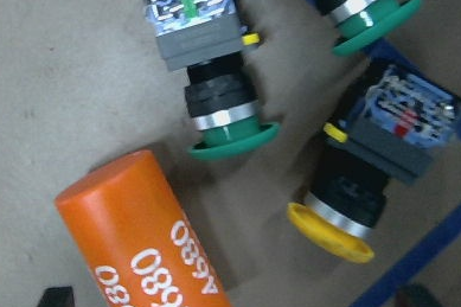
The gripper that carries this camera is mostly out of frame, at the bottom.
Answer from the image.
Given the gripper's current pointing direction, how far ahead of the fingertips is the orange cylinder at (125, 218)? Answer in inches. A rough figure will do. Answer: 2 in.
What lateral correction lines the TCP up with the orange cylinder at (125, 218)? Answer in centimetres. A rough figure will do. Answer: Left: 4 cm.
